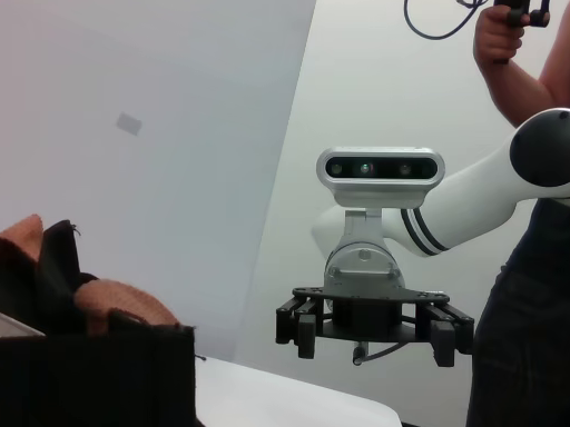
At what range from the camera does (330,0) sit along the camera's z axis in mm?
2201

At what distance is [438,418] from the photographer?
8.840 feet

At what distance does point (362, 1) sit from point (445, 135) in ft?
1.687

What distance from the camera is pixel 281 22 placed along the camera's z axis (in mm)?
888

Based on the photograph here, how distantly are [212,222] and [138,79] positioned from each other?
0.696ft

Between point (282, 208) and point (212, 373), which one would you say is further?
point (282, 208)

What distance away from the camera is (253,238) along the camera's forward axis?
0.911m

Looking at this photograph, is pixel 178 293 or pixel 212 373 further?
pixel 178 293

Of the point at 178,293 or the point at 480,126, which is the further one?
the point at 480,126

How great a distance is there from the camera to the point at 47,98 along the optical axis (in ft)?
2.865

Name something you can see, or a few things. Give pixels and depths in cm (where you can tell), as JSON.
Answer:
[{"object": "person", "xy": [562, 267], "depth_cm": 109.1}, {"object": "bag", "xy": [39, 377]}]

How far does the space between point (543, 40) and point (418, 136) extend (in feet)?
1.741

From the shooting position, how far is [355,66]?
222.2 centimetres

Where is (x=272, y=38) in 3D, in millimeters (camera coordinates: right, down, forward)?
(-17, -231, 888)

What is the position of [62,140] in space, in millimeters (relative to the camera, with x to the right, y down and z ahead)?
(-291, -96, 880)

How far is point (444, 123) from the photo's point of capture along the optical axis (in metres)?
2.264

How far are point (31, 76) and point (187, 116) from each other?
0.678 feet

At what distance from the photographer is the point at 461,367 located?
2711 mm
